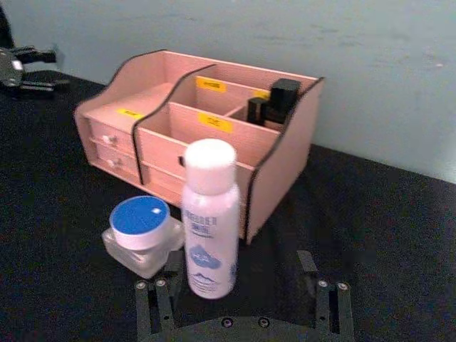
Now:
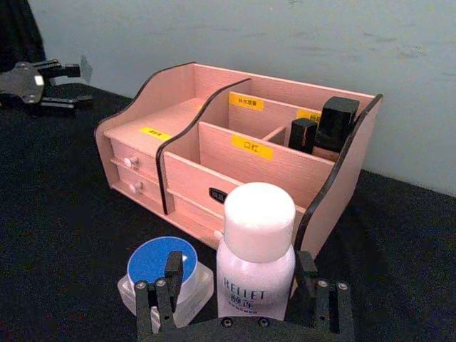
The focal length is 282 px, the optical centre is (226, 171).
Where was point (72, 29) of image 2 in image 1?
[40, 15]
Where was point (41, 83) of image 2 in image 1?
[20, 68]
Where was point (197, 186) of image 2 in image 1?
[168, 156]
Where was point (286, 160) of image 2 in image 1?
[242, 132]
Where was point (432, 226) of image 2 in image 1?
[366, 187]
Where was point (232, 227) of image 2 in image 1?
[191, 169]
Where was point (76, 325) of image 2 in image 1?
[69, 271]
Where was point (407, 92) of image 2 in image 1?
[348, 76]
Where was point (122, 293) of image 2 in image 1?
[106, 242]
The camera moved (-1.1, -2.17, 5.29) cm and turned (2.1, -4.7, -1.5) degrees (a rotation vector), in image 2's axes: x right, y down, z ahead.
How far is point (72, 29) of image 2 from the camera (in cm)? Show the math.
Same point in image 1: (40, 15)
Lens distortion: small
Without the rotation = (40, 15) rotated by (-2.1, 4.7, 1.5) degrees = (78, 31)
Disparity in x = 78 - 72 = 6 px, too small to triangulate
Estimated depth ~ 74.0 cm
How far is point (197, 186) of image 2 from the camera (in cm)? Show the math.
Same point in image 1: (168, 156)
Lens distortion: small
Without the rotation = (168, 156) rotated by (-2.1, 4.7, 1.5) degrees = (192, 165)
Disparity in y = 165 - 186 = -21 px
Pixels from centre = 165 - 171 = -6 px
Depth = (focal length * move down - pixels from centre * move ahead) / disparity = (282 * (-2.17) - (-6) * 5.29) / (-21) = (-611.94 - (-31.74)) / (-21) = -580.2 / (-21) = 27.6 cm
